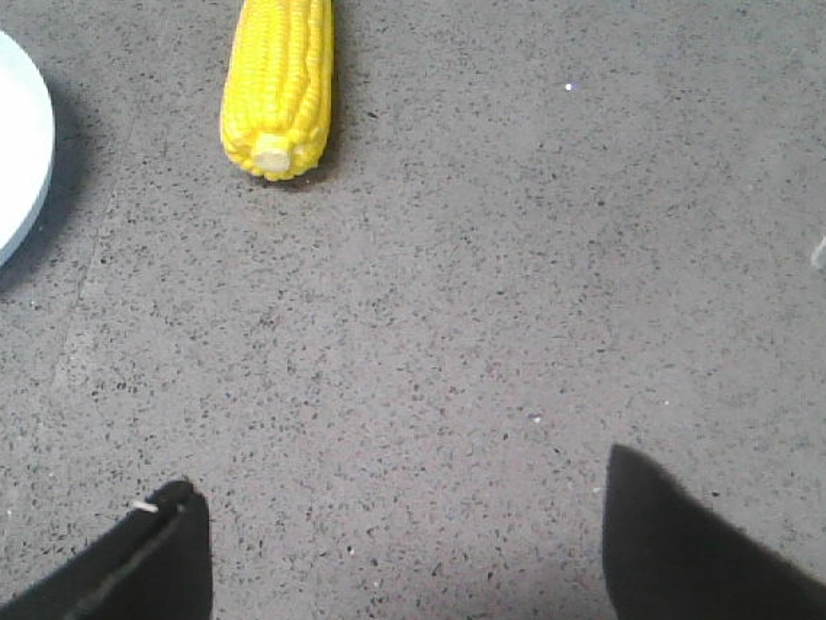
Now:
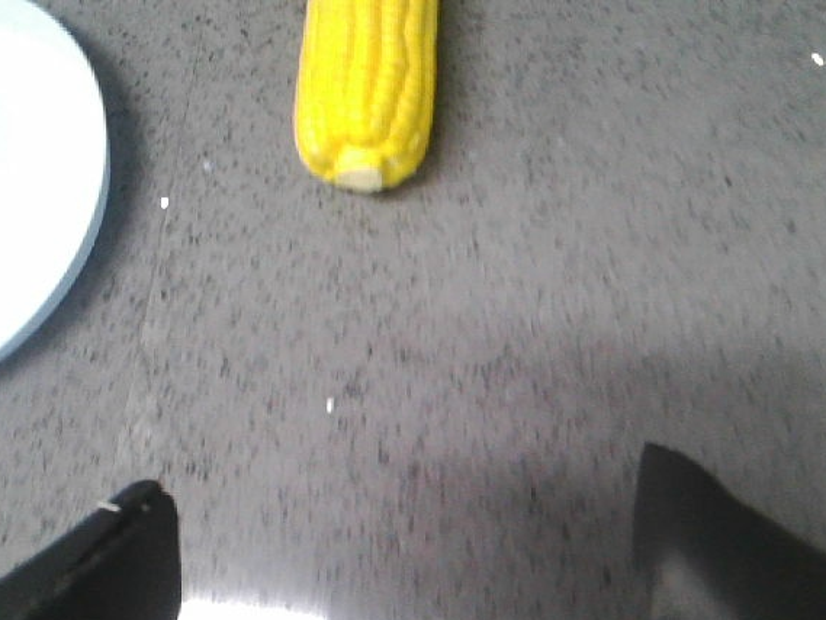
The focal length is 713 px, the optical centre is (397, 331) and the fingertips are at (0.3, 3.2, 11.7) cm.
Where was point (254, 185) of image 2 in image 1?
[185, 183]
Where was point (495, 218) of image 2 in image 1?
[381, 202]
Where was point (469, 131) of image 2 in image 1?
[360, 145]
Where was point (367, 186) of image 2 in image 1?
[279, 167]
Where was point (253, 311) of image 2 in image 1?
[181, 269]
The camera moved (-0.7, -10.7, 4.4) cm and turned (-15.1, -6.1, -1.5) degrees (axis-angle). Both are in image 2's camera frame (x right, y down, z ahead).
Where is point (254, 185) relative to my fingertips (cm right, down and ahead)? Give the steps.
Same point in image 1: (185, 183)
Lens distortion: small
With the camera's turn undone = (185, 183) rotated by (15.1, 6.1, 1.5) degrees = (256, -28)
Shift in y = -28 - 185 = -213 px
Pixels from centre = -28 - 331 = -359 px
Depth = (focal length · move down - pixels from centre · move ahead) / shift = (713 · (-10.7) - (-359) · 4.4) / (-213) = (-7629.1 - (-1579.6)) / (-213) = -6049.5 / (-213) = 28.4 cm
Right of the camera = (x - centre x) · depth / focal length = (254 - 397) · 28.4 / 713 = -5.7 cm
Down from the camera = (y - centre y) · depth / focal length = (185 - 331) · 28.4 / 713 = -5.8 cm
Offset = (right, down, depth) - fingertips = (-5.7, -5.8, 28.4) - (0.3, 3.2, 11.7) = (-6.0, -9.0, 16.7) cm
Would the fingertips close on that exact spot? no
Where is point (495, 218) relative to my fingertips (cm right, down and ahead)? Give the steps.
Same point in image 1: (381, 202)
Lens distortion: small
With the camera's turn undone = (381, 202) rotated by (15.1, 6.1, 1.5) degrees = (466, -7)
Shift in y = -7 - 218 = -225 px
Pixels from centre = -7 - 331 = -338 px
Depth = (focal length · move down - pixels from centre · move ahead) / shift = (713 · (-10.7) - (-338) · 4.4) / (-225) = (-7629.1 - (-1487.2)) / (-225) = -6141.9 / (-225) = 27.3 cm
Right of the camera = (x - centre x) · depth / focal length = (495 - 397) · 27.3 / 713 = 3.8 cm
Down from the camera = (y - centre y) · depth / focal length = (218 - 331) · 27.3 / 713 = -4.3 cm
Offset = (right, down, depth) - fingertips = (3.8, -4.3, 27.3) - (0.3, 3.2, 11.7) = (3.5, -7.5, 15.6) cm
Would the fingertips close on that exact spot? no
